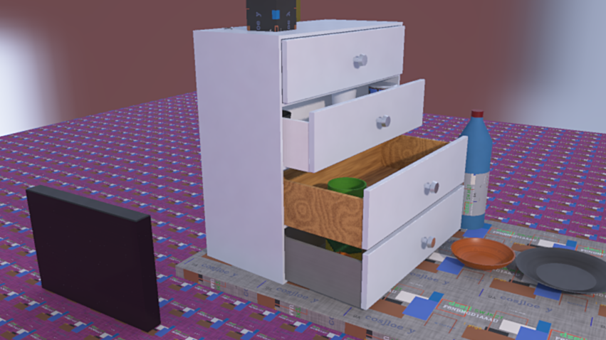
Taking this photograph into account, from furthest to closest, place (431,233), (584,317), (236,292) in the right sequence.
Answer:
(431,233), (236,292), (584,317)

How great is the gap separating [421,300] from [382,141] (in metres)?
0.368

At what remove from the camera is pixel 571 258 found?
128.4 cm

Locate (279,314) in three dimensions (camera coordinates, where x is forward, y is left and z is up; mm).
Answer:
(2328, 99, -607)

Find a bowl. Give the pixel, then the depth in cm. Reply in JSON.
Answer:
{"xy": [483, 253], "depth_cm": 132.4}

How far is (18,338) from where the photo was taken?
2178mm

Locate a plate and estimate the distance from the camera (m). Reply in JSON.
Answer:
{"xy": [568, 270], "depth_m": 1.246}

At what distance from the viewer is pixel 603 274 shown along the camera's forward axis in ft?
3.978

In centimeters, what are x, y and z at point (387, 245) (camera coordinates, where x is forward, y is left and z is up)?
(111.0, -16.8, -15.0)

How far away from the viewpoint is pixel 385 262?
112.0cm

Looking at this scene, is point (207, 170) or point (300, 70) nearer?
point (300, 70)

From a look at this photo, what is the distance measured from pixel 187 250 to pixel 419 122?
180.6 centimetres

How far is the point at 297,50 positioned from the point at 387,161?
1.824ft

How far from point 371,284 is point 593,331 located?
41.6cm

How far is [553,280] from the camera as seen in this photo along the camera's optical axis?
120.4cm

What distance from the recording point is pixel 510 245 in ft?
4.524

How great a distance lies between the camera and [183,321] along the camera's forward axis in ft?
7.499

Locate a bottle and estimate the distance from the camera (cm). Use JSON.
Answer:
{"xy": [476, 171], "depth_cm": 141.6}

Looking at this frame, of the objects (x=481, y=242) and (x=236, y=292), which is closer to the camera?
(x=236, y=292)

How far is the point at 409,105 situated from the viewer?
1.363 meters
